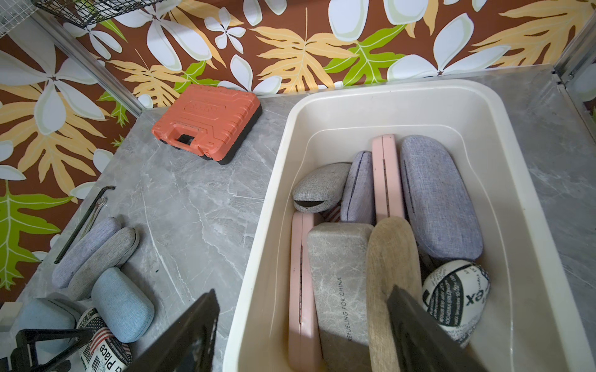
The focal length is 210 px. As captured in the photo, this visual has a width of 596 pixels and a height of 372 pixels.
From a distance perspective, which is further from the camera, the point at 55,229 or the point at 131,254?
the point at 55,229

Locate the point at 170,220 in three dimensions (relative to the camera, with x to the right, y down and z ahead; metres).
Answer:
(-0.291, 0.075, 0.480)

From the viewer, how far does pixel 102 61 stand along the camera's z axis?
0.65m

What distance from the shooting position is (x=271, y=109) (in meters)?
0.57

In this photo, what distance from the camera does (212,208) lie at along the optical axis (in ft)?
1.52

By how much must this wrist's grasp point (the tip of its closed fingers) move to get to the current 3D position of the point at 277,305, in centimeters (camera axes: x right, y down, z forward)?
(-2.0, 6.5, 12.0)

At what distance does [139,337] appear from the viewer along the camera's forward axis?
35.7cm

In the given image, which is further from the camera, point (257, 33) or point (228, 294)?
point (257, 33)

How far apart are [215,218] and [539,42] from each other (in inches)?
28.85

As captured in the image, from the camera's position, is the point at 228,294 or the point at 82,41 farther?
the point at 82,41

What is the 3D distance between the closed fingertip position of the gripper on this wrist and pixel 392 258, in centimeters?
9.3

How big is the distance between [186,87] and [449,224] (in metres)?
0.77

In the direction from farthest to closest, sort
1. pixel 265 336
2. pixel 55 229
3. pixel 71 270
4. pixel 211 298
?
pixel 55 229 → pixel 71 270 → pixel 265 336 → pixel 211 298

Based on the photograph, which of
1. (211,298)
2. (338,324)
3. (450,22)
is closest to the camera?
(211,298)

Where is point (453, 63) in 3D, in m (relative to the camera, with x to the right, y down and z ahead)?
(0.354, -0.258, 0.471)

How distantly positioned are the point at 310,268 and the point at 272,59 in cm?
51.3

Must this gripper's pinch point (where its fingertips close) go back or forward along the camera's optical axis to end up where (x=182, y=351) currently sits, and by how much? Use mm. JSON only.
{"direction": "back", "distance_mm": 23}

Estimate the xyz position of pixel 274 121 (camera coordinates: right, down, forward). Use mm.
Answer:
(-59, -156, 547)

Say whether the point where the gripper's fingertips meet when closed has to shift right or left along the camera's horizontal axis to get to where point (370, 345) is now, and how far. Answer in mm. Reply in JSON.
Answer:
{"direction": "right", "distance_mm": 61}

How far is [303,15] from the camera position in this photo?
0.45 meters

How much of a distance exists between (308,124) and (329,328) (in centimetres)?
23.5

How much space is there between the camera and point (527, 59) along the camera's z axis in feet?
1.44

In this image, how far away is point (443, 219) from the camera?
0.672 feet

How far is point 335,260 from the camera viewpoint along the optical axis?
209 mm

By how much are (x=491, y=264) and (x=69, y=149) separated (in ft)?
3.17

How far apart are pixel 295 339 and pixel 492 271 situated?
0.20m

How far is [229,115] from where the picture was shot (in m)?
0.51
